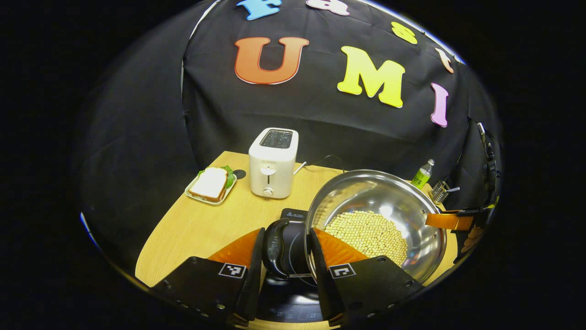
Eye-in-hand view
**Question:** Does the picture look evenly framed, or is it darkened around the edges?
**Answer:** Very dark around the edges

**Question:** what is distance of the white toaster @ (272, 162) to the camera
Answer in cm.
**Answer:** approximately 33.4 cm

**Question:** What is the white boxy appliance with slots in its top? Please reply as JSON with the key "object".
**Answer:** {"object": "toaster"}

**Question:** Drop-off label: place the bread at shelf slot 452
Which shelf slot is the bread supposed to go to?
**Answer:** The bread should go to shelf slot 452.

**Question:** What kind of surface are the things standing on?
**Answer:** They are standing on a light wooden table.

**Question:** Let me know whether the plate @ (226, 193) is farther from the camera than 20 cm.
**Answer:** yes

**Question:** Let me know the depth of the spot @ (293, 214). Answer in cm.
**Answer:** approximately 31.4 cm

